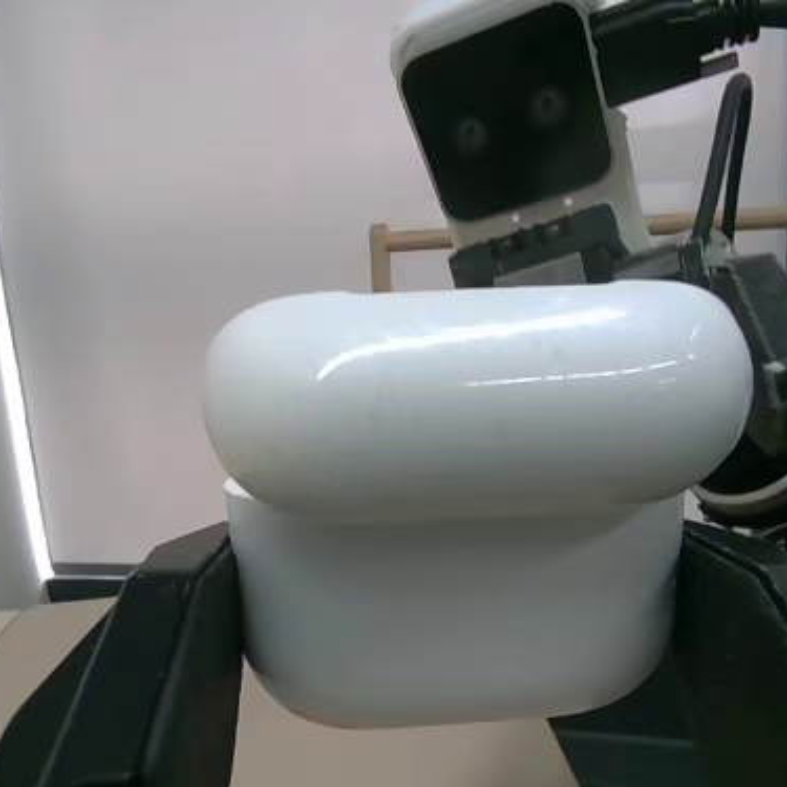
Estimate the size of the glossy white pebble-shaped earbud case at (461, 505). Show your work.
True span ≈ 4.7 cm
Edges: (229, 515), (680, 496)
Span in pixels = √((680 − 229)² + (515 − 496)²) = 451 px
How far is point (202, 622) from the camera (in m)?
0.080
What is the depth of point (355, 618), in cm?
8.9
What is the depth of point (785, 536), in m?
0.321
